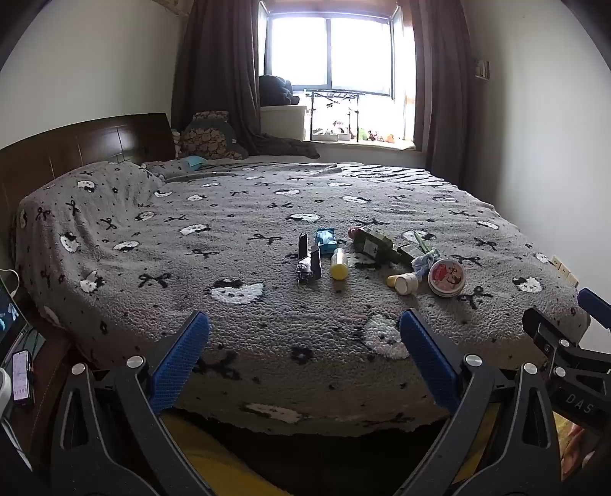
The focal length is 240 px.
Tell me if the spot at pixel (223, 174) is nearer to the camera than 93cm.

No

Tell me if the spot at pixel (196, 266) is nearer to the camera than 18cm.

No

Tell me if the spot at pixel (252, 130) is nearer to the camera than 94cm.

No

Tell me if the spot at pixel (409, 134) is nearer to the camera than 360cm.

Yes

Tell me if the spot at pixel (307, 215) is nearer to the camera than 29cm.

No

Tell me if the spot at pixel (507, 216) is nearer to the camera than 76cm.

No

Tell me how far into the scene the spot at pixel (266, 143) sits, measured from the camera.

~175cm

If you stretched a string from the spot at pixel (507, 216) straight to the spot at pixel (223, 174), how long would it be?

~197cm

